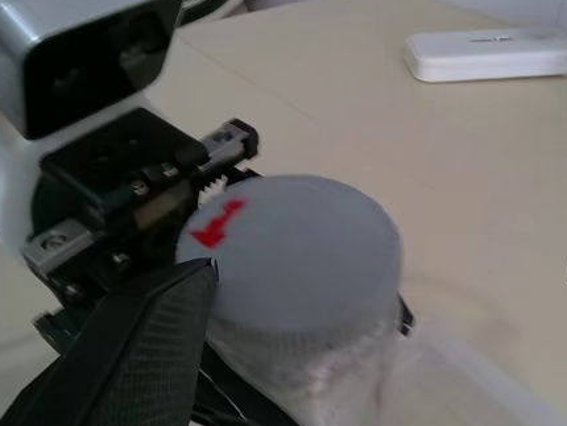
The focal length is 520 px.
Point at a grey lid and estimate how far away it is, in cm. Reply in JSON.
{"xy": [306, 255], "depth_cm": 11.8}
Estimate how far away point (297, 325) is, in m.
0.104
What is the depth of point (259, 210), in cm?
13.1
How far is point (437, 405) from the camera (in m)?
0.262
